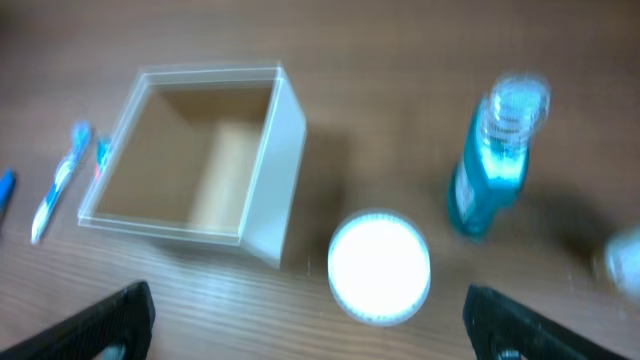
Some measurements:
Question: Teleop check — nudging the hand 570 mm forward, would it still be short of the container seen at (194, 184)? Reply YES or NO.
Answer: NO

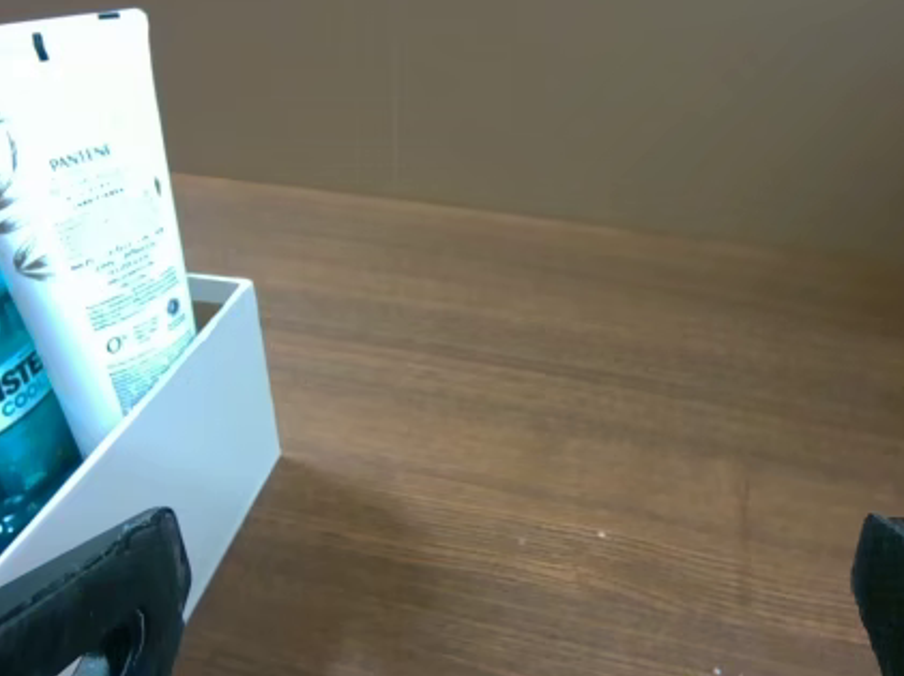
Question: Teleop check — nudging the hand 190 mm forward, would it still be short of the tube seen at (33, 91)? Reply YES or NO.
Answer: NO

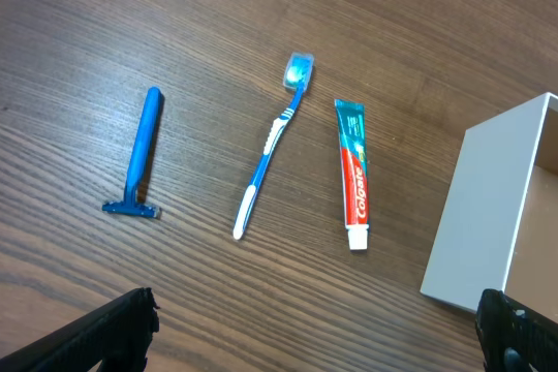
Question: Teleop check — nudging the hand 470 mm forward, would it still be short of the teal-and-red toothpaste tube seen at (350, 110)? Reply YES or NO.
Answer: NO

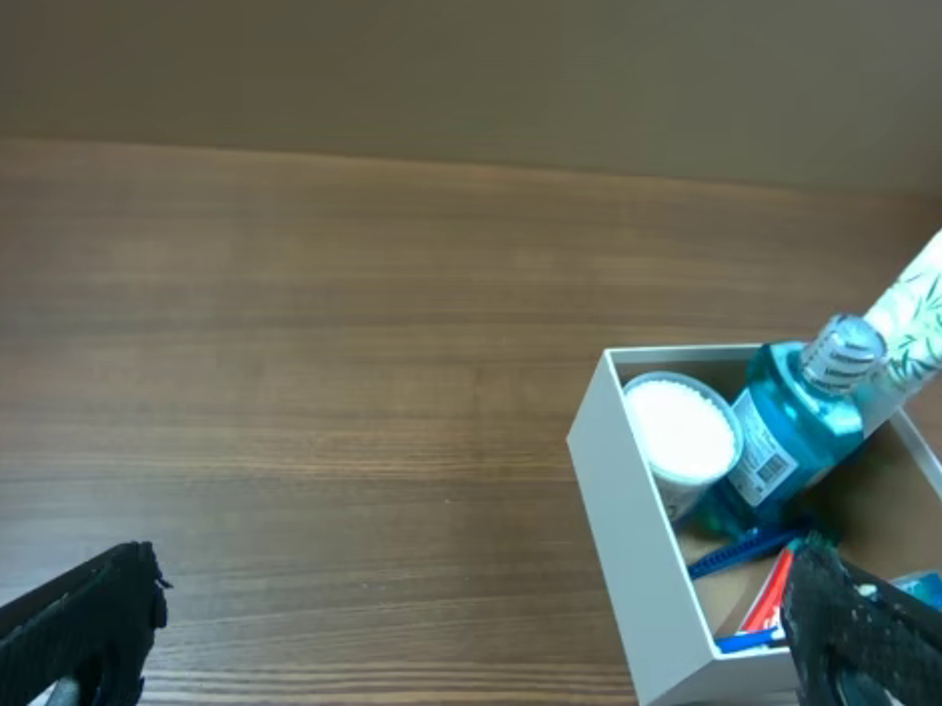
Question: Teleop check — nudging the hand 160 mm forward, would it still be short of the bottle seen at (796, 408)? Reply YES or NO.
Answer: YES

